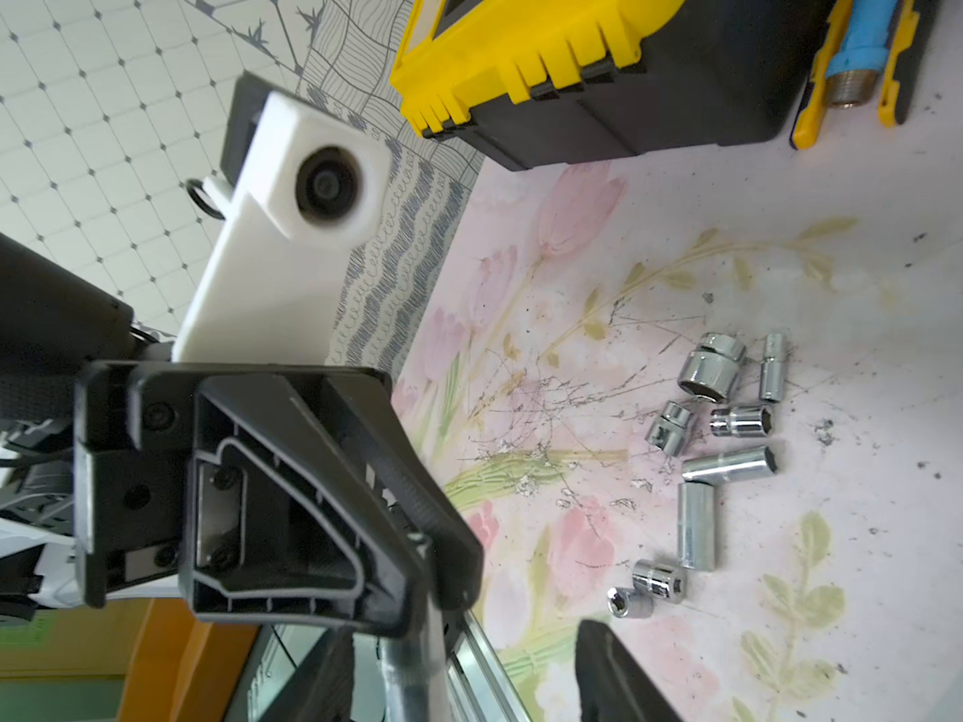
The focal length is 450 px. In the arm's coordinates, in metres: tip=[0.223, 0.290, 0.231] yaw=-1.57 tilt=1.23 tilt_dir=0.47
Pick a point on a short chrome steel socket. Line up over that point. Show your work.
Short chrome steel socket: pixel (655, 577)
Spot straight below the gripper: (836, 668)
Gap right in the image ≈ -0.073 m
Gap up in the image ≈ 0.046 m
Image right, in the arm's axes = (cos(yaw), sin(yaw)) = (cos(-1.57), sin(-1.57)) = (0.001, -1.000)
Image up, in the arm's axes = (-sin(yaw), cos(yaw)) = (1.000, 0.001)
Move = gap right · image right + gap up · image up = -0.073 · (0.001, -1.000) + 0.046 · (1.000, 0.001) = (0.046, 0.073) m
Target = tip + move = (0.223, 0.290) + (0.046, 0.073) = (0.269, 0.363) m
Distance to move = √(0.046² + 0.073²) = 0.086 m
Lined up before moving (within 0.02 m)? 0.086 ≥ 0.02, so no
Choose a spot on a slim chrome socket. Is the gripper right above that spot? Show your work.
Slim chrome socket: pixel (749, 463)
Spot straight below the gripper: (836, 668)
Gap right in the image ≈ -0.003 m
Gap up in the image ≈ 0.093 m
Image right, in the arm's axes = (cos(yaw), sin(yaw)) = (cos(-1.57), sin(-1.57)) = (0.001, -1.000)
Image up, in the arm's axes = (-sin(yaw), cos(yaw)) = (1.000, 0.001)
Move = gap right · image right + gap up · image up = -0.003 · (0.001, -1.000) + 0.093 · (1.000, 0.001) = (0.093, 0.003) m
Target = tip + move = (0.223, 0.290) + (0.093, 0.003) = (0.316, 0.293) m
Distance to move = √(0.093² + 0.003²) = 0.093 m
Lined up (within 0.02 m)? 0.093 ≥ 0.02, so no
